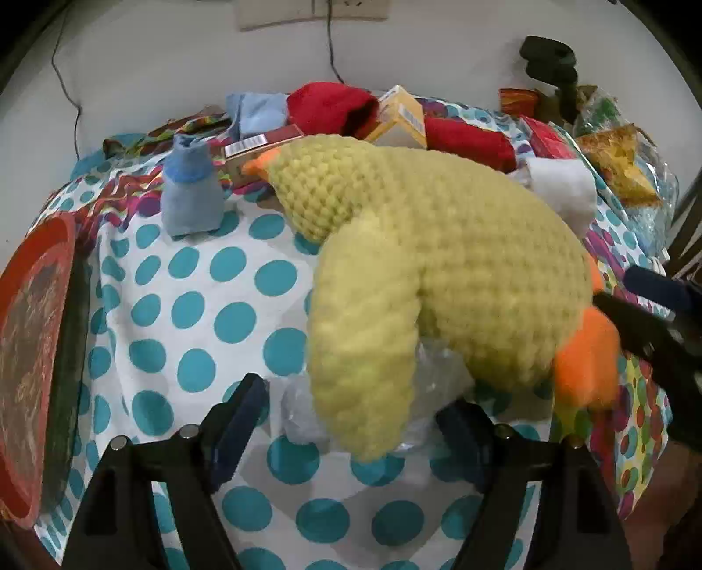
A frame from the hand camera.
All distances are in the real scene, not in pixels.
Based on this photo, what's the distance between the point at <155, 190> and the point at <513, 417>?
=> 31.5 centimetres
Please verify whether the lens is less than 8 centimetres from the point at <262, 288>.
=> no
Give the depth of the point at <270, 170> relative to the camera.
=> 12.5 centimetres
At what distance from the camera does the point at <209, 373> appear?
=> 12.3 centimetres
